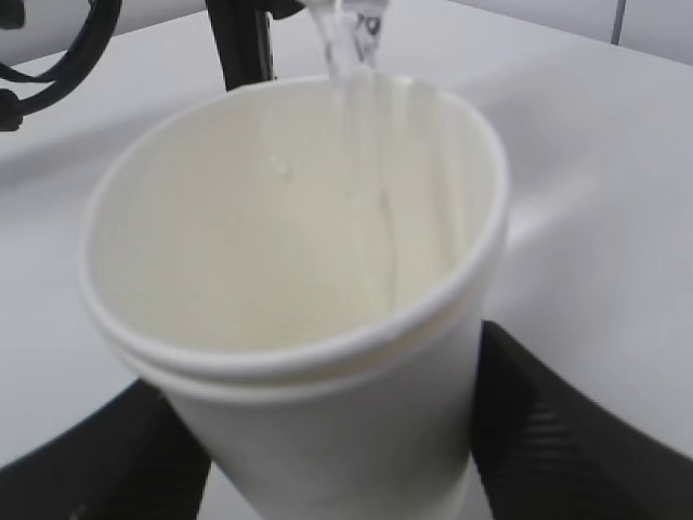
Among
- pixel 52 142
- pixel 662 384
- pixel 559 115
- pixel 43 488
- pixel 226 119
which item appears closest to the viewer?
pixel 43 488

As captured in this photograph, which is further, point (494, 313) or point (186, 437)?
point (494, 313)

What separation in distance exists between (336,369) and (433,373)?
0.018m

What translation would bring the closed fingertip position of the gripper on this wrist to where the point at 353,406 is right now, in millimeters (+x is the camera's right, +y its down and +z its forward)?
(2, -3, -49)

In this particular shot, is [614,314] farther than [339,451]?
Yes

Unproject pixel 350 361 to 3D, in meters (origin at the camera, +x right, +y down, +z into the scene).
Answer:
(0.000, 0.015, 0.066)

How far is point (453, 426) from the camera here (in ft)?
0.321

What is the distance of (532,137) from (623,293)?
0.140 m

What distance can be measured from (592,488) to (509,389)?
0.029m

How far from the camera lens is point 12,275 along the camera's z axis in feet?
0.950

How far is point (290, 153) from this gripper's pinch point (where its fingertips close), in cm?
4.8

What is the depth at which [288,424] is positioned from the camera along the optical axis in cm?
7.3

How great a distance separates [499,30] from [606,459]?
1.570 ft

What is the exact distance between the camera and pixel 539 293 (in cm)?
22.6

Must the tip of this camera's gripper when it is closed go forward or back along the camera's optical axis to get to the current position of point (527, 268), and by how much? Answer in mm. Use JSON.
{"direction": "forward", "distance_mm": 118}

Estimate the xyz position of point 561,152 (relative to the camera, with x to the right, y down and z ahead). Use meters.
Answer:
(0.124, -0.051, 0.312)

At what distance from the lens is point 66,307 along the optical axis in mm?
263

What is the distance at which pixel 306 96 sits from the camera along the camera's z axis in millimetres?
117

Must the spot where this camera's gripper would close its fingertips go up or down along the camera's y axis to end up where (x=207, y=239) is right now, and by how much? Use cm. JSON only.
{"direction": "up", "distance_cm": 2.6}

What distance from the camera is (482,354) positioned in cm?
10.3

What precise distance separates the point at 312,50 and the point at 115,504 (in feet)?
1.587

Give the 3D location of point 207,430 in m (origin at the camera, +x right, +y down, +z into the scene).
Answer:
(-0.022, 0.029, 0.082)

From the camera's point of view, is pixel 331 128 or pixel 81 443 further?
pixel 331 128

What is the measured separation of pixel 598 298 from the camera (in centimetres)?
21.9

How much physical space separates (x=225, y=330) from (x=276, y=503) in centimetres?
4.0

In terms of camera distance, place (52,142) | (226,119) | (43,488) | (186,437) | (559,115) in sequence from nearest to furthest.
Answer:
(43,488) < (186,437) < (226,119) < (559,115) < (52,142)

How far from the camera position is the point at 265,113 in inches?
4.68
